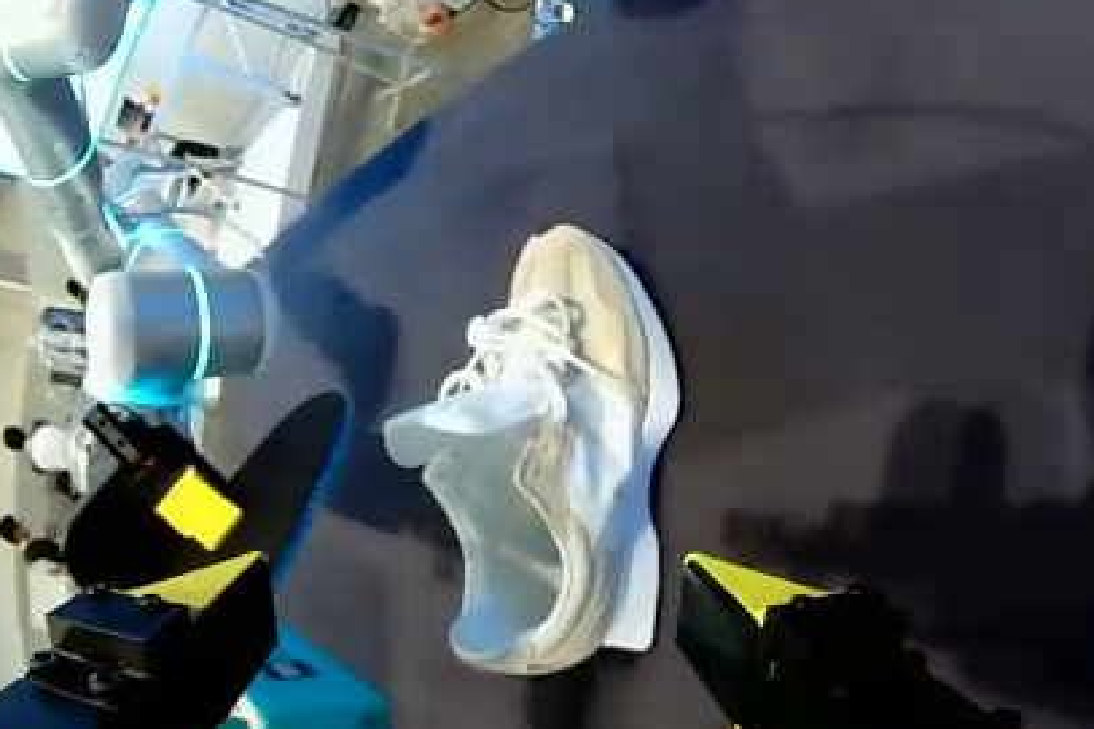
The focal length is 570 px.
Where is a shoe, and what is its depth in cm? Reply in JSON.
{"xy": [552, 455], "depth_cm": 28.3}
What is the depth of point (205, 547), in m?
0.211
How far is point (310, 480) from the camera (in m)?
0.210
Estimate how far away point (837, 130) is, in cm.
27.7
